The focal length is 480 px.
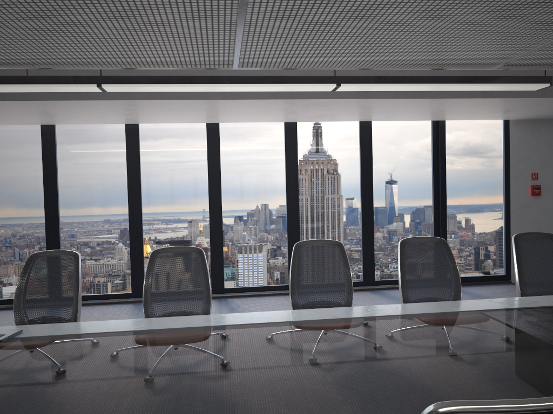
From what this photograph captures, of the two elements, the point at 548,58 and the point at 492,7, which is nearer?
the point at 492,7

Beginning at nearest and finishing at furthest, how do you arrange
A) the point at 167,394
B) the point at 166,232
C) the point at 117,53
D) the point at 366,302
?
the point at 167,394
the point at 117,53
the point at 366,302
the point at 166,232

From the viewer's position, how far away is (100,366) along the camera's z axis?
2.29m

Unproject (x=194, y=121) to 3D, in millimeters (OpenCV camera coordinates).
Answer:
(-1119, -1178, 6548)

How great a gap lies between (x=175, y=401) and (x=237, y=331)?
0.93m

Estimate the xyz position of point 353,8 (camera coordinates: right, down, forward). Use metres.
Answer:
(0.32, -0.83, 1.99)

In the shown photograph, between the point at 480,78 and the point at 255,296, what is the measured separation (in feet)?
14.1

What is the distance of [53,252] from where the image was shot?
355cm

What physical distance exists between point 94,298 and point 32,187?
1.80m

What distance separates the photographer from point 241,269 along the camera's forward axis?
712 centimetres

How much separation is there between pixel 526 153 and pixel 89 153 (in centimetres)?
661

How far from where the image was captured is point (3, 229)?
6717mm

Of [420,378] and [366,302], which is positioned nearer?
[420,378]

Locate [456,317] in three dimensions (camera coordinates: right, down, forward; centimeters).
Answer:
(111, 69, 296)

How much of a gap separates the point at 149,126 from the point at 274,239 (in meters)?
2.46

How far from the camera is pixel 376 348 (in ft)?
8.00

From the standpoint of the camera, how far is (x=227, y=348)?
8.20ft

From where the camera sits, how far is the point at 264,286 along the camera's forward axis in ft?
23.5

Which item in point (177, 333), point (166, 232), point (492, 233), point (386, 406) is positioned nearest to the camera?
point (386, 406)

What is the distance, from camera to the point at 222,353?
7.94ft

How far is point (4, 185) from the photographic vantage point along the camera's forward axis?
6700mm

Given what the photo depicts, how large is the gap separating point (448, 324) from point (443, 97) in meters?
3.30

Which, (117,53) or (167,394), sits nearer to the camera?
(167,394)
